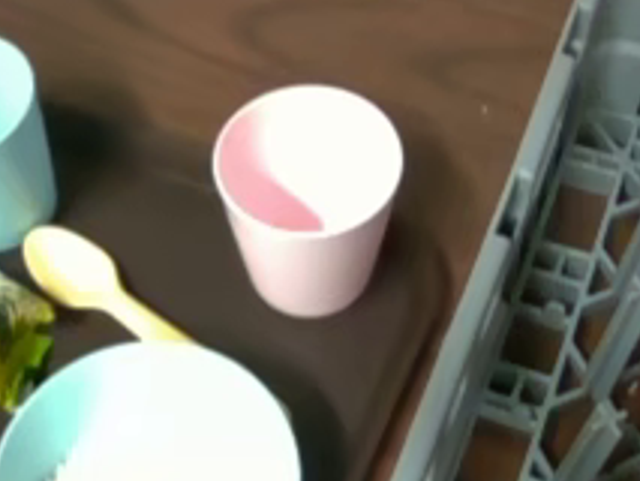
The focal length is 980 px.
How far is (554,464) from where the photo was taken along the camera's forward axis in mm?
406

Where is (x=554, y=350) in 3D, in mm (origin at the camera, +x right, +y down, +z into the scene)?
(102, 49, 434)

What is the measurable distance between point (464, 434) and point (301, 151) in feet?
0.46

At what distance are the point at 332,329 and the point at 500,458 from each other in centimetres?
9.6

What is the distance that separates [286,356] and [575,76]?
17.3cm

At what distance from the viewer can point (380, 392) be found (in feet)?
1.42

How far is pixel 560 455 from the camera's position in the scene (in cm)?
40.8

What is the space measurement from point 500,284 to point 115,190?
0.711 feet

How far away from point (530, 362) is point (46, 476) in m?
0.21

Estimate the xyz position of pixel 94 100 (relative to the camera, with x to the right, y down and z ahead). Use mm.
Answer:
(-124, -76, 539)

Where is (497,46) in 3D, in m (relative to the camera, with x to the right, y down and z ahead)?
(0.096, -0.104, 0.555)

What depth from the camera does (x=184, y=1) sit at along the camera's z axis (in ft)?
1.90

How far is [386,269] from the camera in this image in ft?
1.54

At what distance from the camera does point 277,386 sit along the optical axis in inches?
17.09

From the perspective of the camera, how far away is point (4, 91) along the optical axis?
45.2 centimetres

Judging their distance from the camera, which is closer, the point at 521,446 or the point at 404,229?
the point at 521,446

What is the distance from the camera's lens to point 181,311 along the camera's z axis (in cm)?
45.7

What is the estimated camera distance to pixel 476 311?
1.128 feet

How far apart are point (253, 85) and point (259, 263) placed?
6.09 inches
